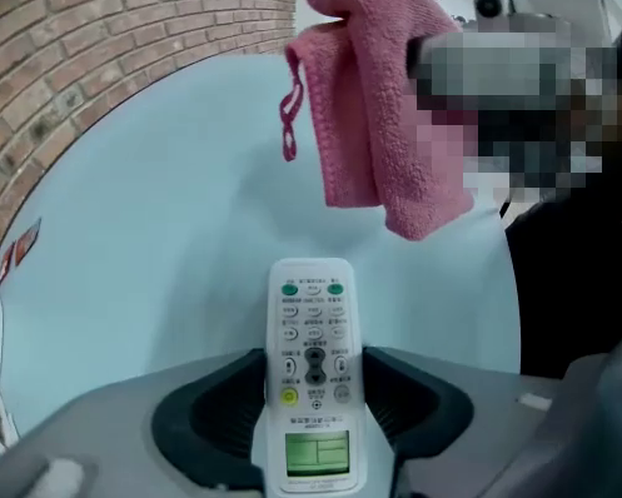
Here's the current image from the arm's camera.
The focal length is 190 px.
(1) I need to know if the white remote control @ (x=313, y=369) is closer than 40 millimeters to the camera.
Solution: no
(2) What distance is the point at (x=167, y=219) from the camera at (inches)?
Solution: 5.3 inches
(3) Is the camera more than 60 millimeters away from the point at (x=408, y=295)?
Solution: yes
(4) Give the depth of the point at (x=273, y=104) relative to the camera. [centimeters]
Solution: 23.6 centimeters
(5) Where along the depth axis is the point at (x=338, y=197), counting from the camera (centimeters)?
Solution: 8.5 centimeters
